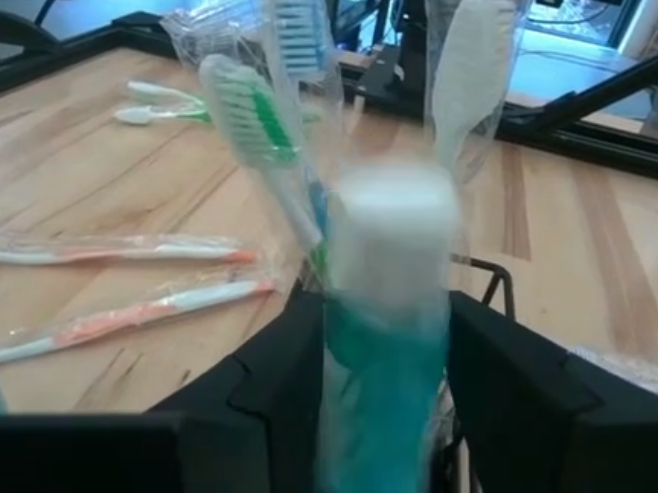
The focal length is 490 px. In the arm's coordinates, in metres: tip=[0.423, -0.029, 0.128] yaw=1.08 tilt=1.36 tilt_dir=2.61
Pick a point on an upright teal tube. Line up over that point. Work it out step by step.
Upright teal tube: pixel (383, 346)
Going straight down, the gripper lands at: (388, 311)
Error right in the image ≈ -0.003 m
Error up in the image ≈ -0.014 m
Image right, in the arm's axes = (cos(yaw), sin(yaw)) = (cos(1.08), sin(1.08)) = (0.471, 0.882)
Image up, in the arm's axes = (-sin(yaw), cos(yaw)) = (-0.882, 0.471)
Move = error right × image right + error up × image up = -0.003 × (0.471, 0.882) + (-0.014) × (-0.882, 0.471) = (0.011, -0.009) m
Target = tip + move = (0.423, -0.029) + (0.011, -0.009) = (0.434, -0.038) m
Distance to move = √(0.011² + (-0.009)²) = 0.014 m
Lined up before moving (within 0.02 m)? 0.014 < 0.02, so yes
